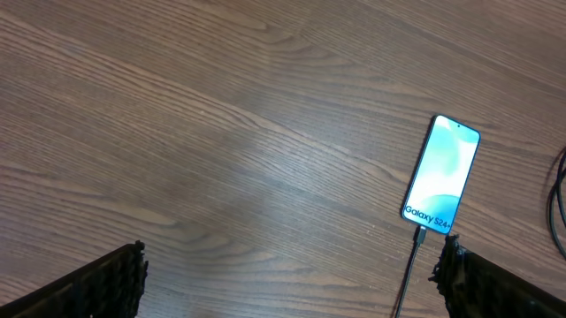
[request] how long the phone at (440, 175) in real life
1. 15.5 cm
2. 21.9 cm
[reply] 1
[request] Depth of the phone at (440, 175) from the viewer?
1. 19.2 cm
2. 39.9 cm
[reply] 2
